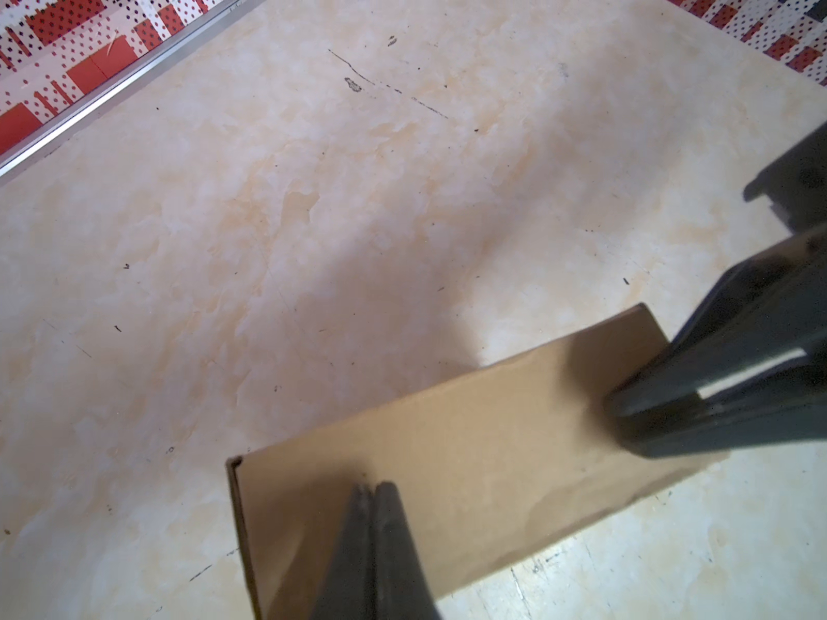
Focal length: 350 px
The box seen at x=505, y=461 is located 4.2 cm from the end effector's fingertips.
